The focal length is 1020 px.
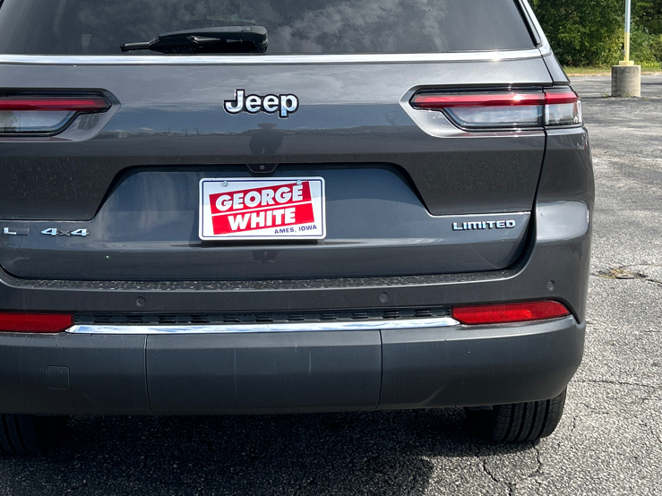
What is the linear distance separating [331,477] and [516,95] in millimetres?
1507

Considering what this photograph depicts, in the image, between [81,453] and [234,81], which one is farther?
[81,453]

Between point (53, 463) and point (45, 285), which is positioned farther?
point (53, 463)

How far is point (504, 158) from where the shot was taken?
2918 mm

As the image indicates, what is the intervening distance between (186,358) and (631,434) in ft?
6.58

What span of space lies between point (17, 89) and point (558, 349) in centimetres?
172

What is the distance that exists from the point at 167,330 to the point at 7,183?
24.1 inches

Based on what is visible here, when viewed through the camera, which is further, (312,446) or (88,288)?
(312,446)

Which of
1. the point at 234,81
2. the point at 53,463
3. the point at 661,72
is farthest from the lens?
the point at 661,72

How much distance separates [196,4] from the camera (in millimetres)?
2913

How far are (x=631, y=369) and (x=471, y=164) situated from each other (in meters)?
2.31

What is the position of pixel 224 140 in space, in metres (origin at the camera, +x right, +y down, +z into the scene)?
(-0.29, -0.30, 2.78)

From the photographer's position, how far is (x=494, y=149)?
290cm

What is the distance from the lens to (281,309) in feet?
9.37

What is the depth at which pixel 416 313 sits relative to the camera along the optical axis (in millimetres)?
2905

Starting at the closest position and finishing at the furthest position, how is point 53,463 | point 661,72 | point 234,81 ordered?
point 234,81, point 53,463, point 661,72

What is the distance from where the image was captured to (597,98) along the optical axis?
28489mm

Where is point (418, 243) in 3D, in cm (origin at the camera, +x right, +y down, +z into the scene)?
(25, -1, 288)

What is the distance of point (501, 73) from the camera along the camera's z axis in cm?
294

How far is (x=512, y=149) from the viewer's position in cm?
292

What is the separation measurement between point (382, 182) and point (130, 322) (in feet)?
2.64

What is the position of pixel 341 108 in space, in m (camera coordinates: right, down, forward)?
(0.03, -0.39, 2.81)

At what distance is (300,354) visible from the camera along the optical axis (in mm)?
2827
